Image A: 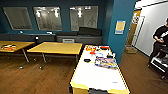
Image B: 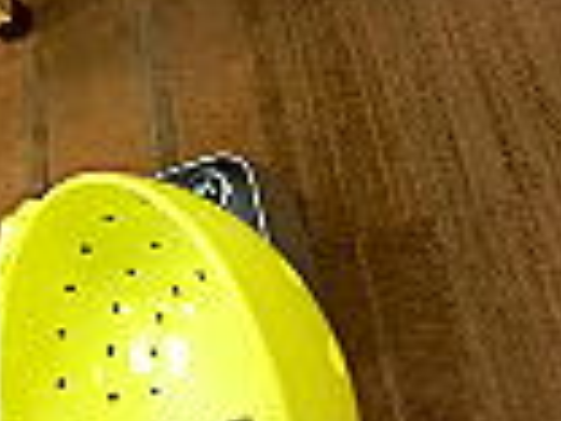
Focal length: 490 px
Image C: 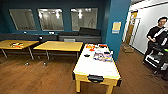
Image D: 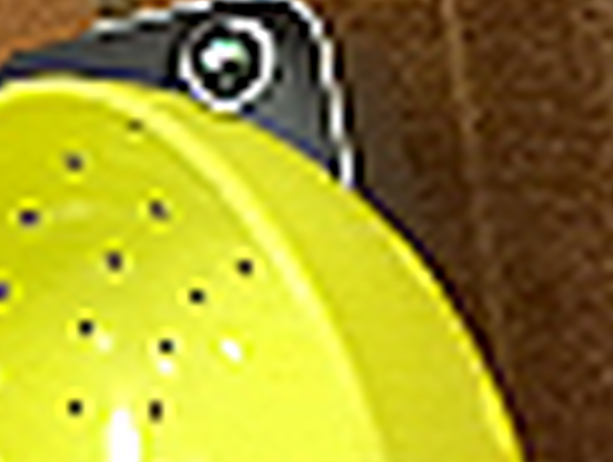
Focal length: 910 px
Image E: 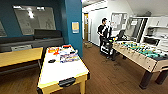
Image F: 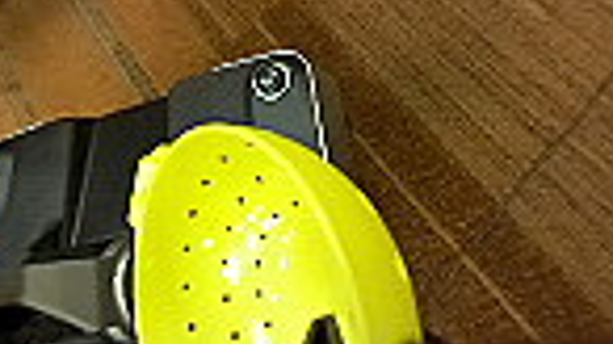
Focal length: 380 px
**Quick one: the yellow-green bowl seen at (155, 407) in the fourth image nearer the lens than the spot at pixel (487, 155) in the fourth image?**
Yes.

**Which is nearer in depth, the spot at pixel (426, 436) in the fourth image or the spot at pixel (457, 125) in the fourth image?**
The spot at pixel (426, 436) in the fourth image.

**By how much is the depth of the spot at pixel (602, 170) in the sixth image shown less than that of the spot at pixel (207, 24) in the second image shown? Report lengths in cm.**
32.9 cm.

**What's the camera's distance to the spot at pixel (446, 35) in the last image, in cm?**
74.5 cm.

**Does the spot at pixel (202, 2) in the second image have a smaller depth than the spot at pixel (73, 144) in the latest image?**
No.

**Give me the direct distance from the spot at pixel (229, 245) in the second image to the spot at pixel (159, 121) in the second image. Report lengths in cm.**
84.6 cm.

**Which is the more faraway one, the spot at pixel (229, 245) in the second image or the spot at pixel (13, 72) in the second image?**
The spot at pixel (13, 72) in the second image.

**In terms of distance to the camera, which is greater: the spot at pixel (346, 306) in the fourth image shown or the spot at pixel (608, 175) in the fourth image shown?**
The spot at pixel (608, 175) in the fourth image shown.

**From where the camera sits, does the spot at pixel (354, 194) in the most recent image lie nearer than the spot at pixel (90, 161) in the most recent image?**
Yes.

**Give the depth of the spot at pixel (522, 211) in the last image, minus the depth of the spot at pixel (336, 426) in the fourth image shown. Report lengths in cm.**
48.9 cm.

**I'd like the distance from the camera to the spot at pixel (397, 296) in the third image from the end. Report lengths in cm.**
14.2 cm.

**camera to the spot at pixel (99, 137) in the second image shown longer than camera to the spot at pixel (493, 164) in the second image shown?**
Yes.

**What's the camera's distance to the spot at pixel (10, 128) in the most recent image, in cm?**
104.5 cm.

